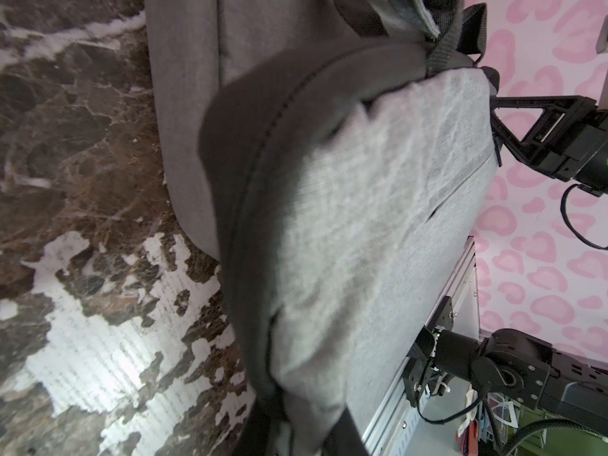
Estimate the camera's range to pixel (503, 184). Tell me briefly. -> Pixel (503, 184) sits 22.8 inches from the camera.
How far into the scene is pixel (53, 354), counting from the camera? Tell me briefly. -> The range from the camera to pixel (53, 354) is 4.5 inches.
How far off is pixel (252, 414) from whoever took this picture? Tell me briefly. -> From the viewpoint of this photo, pixel (252, 414) is 2.7 inches away.
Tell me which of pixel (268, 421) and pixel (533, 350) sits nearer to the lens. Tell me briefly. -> Between pixel (268, 421) and pixel (533, 350), the one more in the foreground is pixel (268, 421).
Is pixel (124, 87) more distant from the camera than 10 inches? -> No.
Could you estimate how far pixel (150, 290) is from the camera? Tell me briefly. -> Pixel (150, 290) is at a depth of 5.6 inches.
